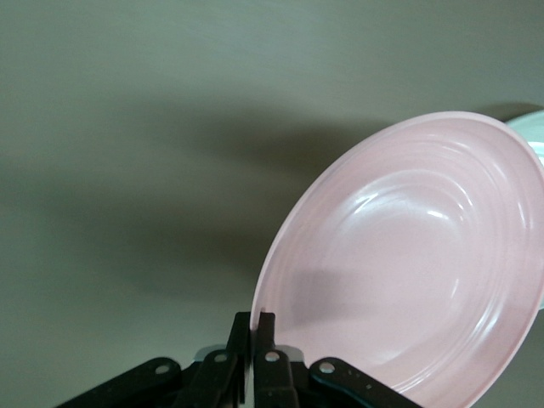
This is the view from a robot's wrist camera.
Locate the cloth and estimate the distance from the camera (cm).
Not in frame
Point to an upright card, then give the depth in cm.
No upright card in view
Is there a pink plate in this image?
Yes
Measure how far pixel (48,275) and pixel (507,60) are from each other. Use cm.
43.1
